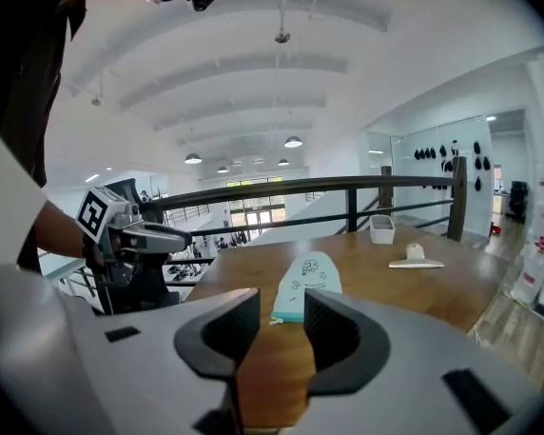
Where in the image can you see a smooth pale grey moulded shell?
(434, 405)

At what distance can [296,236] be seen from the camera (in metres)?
2.443

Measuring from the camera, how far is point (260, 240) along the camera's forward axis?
2.483 meters

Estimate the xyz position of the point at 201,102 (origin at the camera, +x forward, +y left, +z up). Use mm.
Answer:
(3159, 2027, 3207)

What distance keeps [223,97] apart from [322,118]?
321.1 cm

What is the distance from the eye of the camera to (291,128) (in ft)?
16.287

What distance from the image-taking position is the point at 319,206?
2.366 meters

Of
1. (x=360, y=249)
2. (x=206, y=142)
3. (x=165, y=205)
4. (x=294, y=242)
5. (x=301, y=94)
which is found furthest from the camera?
(x=206, y=142)

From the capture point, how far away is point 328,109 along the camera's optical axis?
3.569 meters

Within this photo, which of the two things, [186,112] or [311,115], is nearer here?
[186,112]

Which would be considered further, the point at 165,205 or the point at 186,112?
the point at 186,112

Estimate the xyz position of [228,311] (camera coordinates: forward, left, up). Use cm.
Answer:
(7.4, 2.6, -5.5)

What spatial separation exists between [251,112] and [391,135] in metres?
4.250

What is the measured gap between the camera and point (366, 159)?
9.881 ft

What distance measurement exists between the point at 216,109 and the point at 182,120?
122.7cm

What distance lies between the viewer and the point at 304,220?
829 mm

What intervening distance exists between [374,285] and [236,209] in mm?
6747

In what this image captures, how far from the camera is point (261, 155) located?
6218 mm
